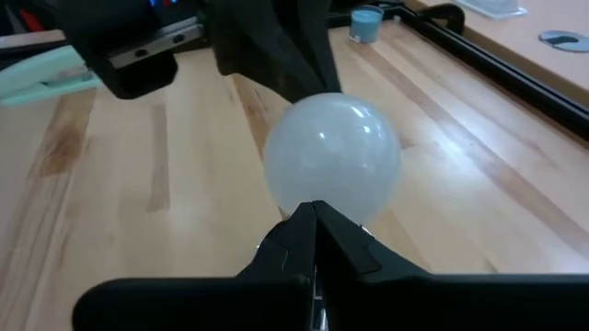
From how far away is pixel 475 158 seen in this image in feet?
0.989

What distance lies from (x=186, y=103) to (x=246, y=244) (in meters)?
0.219

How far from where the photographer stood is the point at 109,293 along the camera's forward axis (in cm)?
3.3

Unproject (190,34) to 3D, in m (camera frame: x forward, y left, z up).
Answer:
(0.159, 0.053, 0.069)

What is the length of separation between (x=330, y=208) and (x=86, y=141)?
337mm

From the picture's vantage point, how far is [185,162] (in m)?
0.306

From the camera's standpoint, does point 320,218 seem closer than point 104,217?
Yes

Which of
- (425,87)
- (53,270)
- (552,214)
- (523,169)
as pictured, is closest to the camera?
(53,270)

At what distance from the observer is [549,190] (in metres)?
0.271

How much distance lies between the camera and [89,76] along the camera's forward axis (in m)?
0.409

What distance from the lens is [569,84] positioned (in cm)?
38.1

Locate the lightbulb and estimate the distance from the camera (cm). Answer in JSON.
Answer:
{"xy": [331, 156], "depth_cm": 12.9}

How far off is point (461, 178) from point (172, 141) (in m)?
0.299

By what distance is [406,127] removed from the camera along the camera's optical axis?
337mm

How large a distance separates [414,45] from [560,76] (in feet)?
0.637

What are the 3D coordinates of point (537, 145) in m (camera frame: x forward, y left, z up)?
(0.312, -0.262, 0.018)

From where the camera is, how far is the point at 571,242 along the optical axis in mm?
236

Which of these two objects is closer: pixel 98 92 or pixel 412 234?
pixel 412 234
